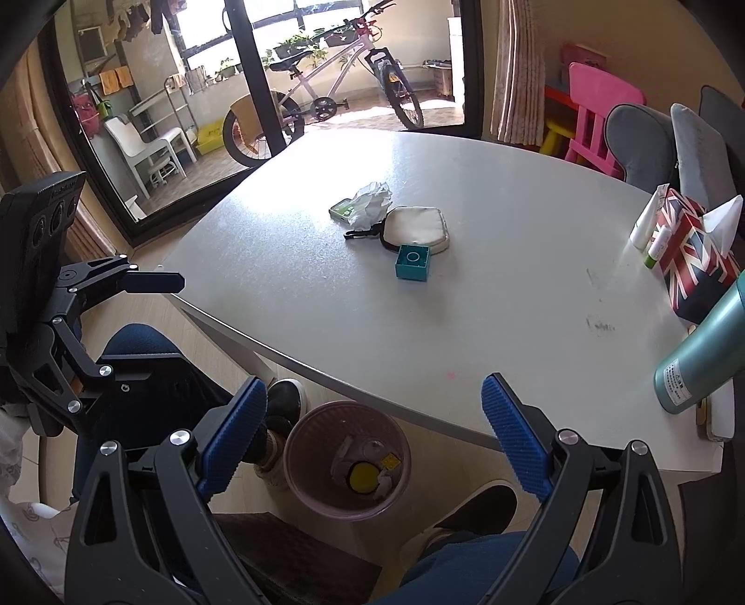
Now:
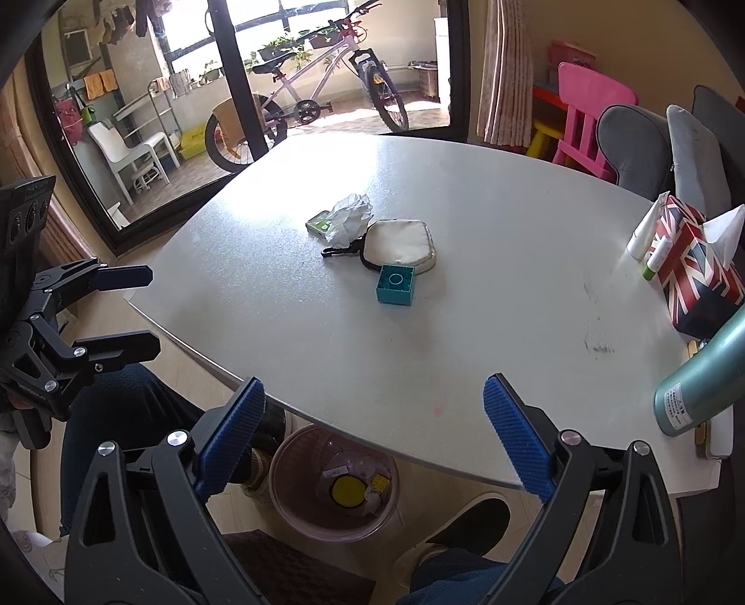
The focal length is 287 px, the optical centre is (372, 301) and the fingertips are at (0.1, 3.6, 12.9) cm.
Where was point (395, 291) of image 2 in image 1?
[412, 266]
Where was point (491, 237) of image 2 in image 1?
[501, 224]
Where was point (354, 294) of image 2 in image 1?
[374, 272]
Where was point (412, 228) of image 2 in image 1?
[428, 214]
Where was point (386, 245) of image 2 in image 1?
[404, 229]
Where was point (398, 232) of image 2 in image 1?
[415, 218]
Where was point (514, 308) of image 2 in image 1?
[522, 288]
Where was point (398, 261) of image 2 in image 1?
[415, 242]
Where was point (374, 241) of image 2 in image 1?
[392, 225]
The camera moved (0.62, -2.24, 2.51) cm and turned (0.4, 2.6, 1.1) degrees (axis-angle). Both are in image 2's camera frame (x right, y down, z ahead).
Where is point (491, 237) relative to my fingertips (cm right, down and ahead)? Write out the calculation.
In image 1: (501, 224)
Lens distortion: too large to triangulate
Depth by eye: about 31.6 cm
Right of the camera: about 14.2 cm
Down from the camera: about -7.7 cm
From the fingertips = (right, down, depth) - fingertips = (14.2, -7.7, 31.6) - (0.1, 3.6, 12.9) = (14.1, -11.3, 18.7) cm
Between the fingers? no
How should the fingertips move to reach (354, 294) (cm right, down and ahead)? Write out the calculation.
In image 1: (374, 272)
Lens distortion: small
Without the rotation = (374, 272) rotated by (-0.4, -2.6, -1.1) degrees = (360, 274)
Shift in y = 274 - 294 = -20 px
Pixels from centre = 274 - 301 = -27 px
Depth = (focal length * move down - pixels from centre * move ahead) / shift = (287 * (-2.24) - (-27) * 2.51) / (-20) = (-642.88 - (-67.77)) / (-20) = -575.11 / (-20) = 28.8 cm
Right of the camera = (x - centre x) * depth / focal length = (354 - 372) * 28.8 / 287 = -1.8 cm
Down from the camera = (y - centre y) * depth / focal length = (294 - 301) * 28.8 / 287 = -0.7 cm
From the fingertips = (right, down, depth) - fingertips = (-1.8, -0.7, 28.8) - (0.1, 3.6, 12.9) = (-1.9, -4.3, 15.9) cm
Between the fingers? no
